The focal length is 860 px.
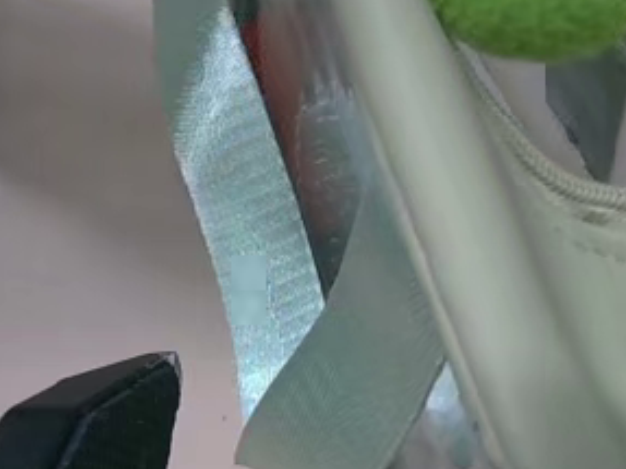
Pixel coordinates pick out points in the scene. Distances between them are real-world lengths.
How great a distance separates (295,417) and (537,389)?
68 mm

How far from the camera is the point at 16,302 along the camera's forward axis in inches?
9.83

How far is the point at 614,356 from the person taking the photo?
3.50 inches

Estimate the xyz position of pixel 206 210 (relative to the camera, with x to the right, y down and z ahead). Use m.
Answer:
(-0.024, -0.005, 0.201)

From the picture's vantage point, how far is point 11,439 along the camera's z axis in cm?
7.4

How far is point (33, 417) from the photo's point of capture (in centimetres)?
7.7

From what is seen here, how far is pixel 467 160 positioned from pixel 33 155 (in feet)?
0.711

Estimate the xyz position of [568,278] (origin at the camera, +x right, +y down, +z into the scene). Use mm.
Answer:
(28, 5, 93)

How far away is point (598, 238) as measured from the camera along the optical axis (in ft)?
0.314

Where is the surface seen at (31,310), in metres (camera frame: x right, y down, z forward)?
(-0.078, 0.022, 0.248)

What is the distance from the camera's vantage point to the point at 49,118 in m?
0.290

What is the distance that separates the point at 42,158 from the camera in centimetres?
28.1

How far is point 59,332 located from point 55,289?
0.015 m

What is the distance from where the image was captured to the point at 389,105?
96 mm

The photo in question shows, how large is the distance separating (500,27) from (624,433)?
0.184 feet

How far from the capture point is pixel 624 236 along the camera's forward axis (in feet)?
0.310
